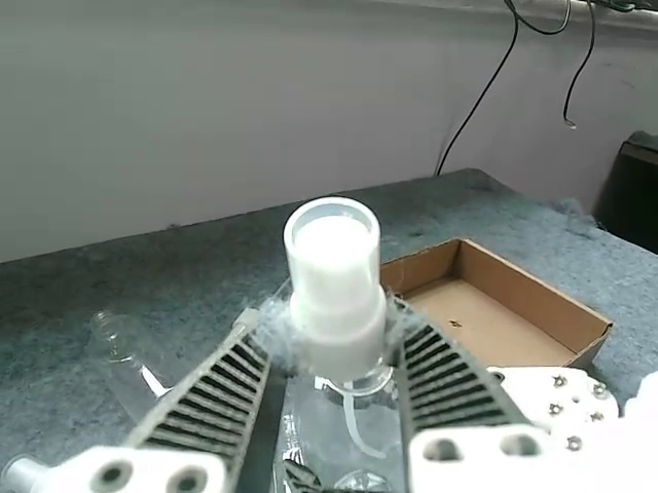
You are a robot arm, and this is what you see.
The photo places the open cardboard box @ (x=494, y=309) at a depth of 0.45 metres.
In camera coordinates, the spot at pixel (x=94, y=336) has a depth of 0.37 metres.
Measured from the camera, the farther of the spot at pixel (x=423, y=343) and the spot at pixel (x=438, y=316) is the spot at pixel (x=438, y=316).
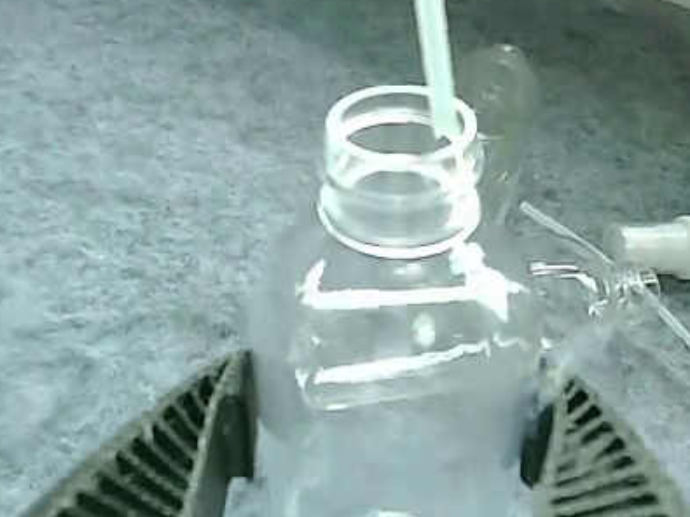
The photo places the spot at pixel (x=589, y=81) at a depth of 0.37 metres.
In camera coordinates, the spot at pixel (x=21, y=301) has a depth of 0.25 metres.
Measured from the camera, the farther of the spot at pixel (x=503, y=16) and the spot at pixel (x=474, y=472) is the spot at pixel (x=503, y=16).
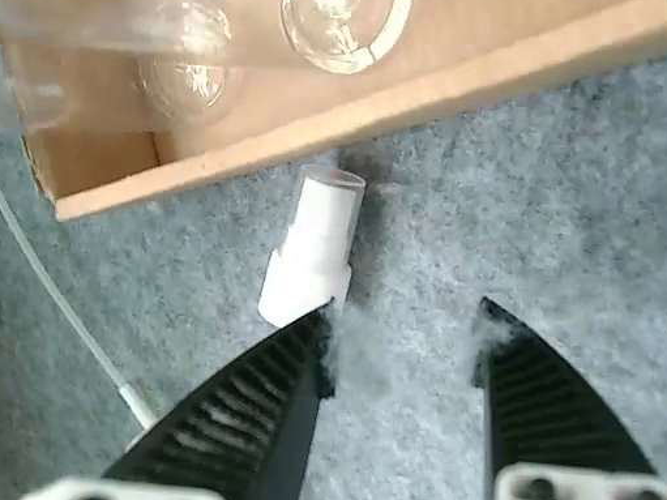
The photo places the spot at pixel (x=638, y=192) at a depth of 0.13 metres.
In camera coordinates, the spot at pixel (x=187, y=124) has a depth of 0.19 metres.
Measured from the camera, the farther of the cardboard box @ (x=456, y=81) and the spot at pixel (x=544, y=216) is the spot at pixel (x=544, y=216).
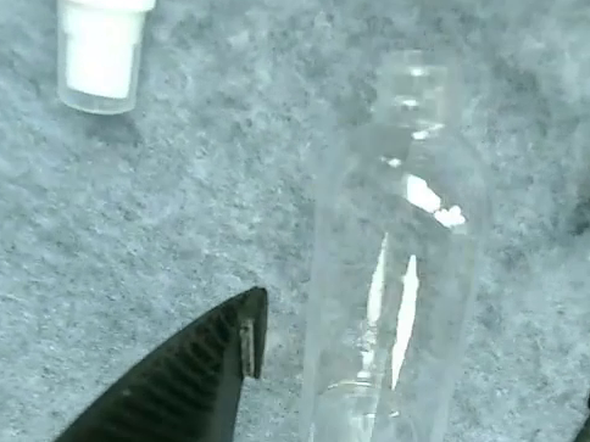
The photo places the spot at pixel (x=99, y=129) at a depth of 0.15 metres.
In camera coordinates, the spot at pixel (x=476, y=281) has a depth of 0.16 metres.
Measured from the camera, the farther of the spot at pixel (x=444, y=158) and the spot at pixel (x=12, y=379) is the spot at pixel (x=12, y=379).
